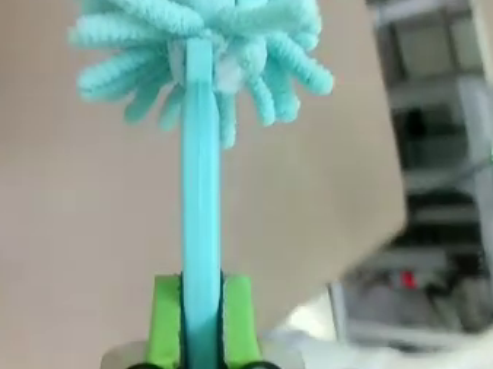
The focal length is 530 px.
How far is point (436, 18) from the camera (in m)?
2.79
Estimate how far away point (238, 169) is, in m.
0.51
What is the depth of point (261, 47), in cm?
13.2
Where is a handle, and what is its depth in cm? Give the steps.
Pixel: (200, 255)
Edge pixels: (181, 272), (220, 271)
Size in the image = √((220 - 181)² + (272 - 271)²) = 39 px
Actual size ≈ 1.0 cm
Depth = focal length × actual size / size in the image = 530 × 1.0 / 39 = 13.6 cm
